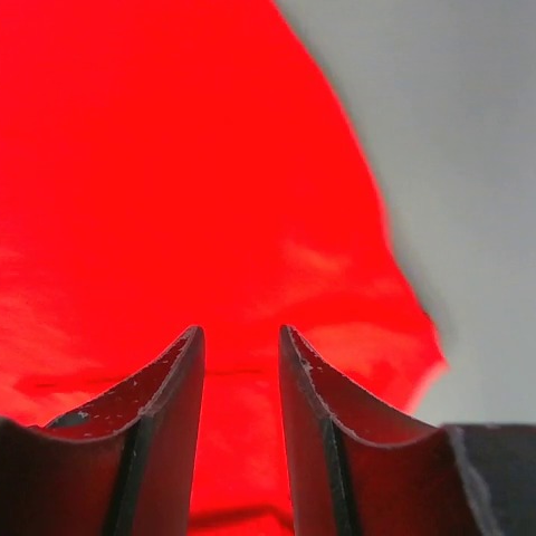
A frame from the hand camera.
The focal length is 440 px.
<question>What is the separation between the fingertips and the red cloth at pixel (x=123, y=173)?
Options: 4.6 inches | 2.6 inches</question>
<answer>4.6 inches</answer>
